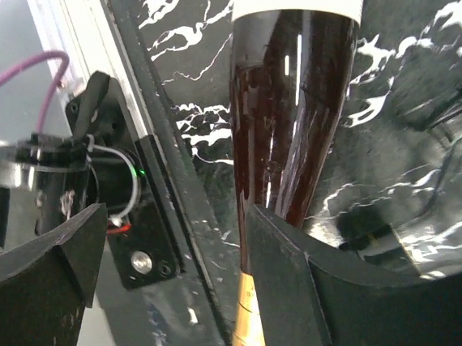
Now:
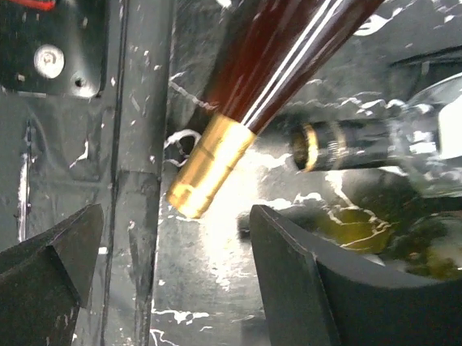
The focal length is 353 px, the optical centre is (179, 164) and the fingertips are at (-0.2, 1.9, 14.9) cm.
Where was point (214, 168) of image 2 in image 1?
[255, 321]
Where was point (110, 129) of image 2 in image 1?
[203, 293]
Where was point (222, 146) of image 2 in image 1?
[251, 299]
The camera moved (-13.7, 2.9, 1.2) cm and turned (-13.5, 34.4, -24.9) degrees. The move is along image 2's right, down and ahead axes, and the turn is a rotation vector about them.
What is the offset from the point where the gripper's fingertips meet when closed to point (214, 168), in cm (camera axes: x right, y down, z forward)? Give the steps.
Same point in image 1: (255, 321)
Lens distortion: small
Without the rotation = (255, 321) rotated by (13.5, -34.4, 24.9) degrees = (-17, 210)
Shift in x = -17 − 214 = -231 px
Pixels from centre = -17 − 179 = -196 px
Depth = (focal length × move right − pixels from centre × move ahead) ÷ shift = (353 × (-13.7) − (-196) × 1.2) ÷ (-231) = (-4836.1 − (-235.2)) ÷ (-231) = -4600.9 ÷ (-231) = 19.9 cm
Right of the camera = (x − centre x) × depth ÷ focal length = (214 − 179) × 19.9 ÷ 353 = 2.0 cm
Down from the camera = (y − centre y) × depth ÷ focal length = (168 − 164) × 19.9 ÷ 353 = 0.2 cm
Offset = (right, down, depth) − fingertips = (2.0, 0.2, 19.9) − (-0.2, 1.9, 14.9) = (2.2, -1.7, 5.0) cm
Between the fingers? no
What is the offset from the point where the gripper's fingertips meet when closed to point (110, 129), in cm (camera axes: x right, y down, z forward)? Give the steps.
Same point in image 1: (203, 293)
Lens distortion: small
Without the rotation = (203, 293) rotated by (13.5, -34.4, 24.9) degrees = (-67, 167)
Shift in x = -67 − 110 = -177 px
Pixels from centre = -67 − 179 = -246 px
Depth = (focal length × move right − pixels from centre × move ahead) ÷ shift = (353 × (-13.7) − (-246) × 1.2) ÷ (-177) = (-4836.1 − (-295.2)) ÷ (-177) = -4540.9 ÷ (-177) = 25.7 cm
Right of the camera = (x − centre x) × depth ÷ focal length = (110 − 179) × 25.7 ÷ 353 = -5.0 cm
Down from the camera = (y − centre y) × depth ÷ focal length = (129 − 164) × 25.7 ÷ 353 = -2.5 cm
Offset = (right, down, depth) − fingertips = (-5.0, -2.5, 25.7) − (-0.2, 1.9, 14.9) = (-4.8, -4.4, 10.8) cm
Between the fingers? no
